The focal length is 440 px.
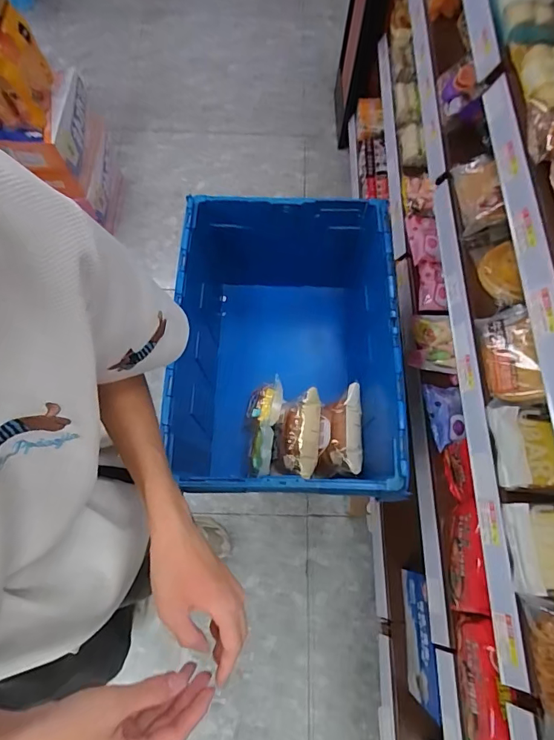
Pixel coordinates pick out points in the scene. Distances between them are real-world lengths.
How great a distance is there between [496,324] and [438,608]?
58.0 cm

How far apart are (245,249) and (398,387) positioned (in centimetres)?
50.2

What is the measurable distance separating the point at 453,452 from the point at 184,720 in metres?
0.707

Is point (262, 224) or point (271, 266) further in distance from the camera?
point (271, 266)

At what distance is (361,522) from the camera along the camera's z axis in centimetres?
130.8

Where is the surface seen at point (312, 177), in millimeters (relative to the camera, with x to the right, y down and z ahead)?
(147, -789, 1783)

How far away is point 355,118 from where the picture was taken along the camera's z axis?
5.122 ft

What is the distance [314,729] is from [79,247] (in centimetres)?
136.4

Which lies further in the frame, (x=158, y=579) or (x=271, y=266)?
(x=271, y=266)

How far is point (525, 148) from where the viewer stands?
0.600 m

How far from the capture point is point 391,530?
118.6 centimetres

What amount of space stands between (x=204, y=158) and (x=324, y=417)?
1334 mm

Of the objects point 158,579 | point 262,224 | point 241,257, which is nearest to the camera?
point 158,579

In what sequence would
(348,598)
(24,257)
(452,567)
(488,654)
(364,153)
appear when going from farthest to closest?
(364,153) → (348,598) → (452,567) → (488,654) → (24,257)

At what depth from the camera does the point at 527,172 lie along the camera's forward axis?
0.609m

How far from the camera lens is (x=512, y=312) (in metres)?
0.721

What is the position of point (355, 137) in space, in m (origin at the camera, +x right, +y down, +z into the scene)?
(0.284, -0.843, 1.578)

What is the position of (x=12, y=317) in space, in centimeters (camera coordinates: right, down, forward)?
(-14.0, -2.8, 23.1)

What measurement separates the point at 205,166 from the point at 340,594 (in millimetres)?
1626

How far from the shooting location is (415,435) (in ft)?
3.324

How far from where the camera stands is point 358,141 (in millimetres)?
1562

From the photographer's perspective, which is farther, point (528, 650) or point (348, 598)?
point (348, 598)

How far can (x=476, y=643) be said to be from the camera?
747 millimetres
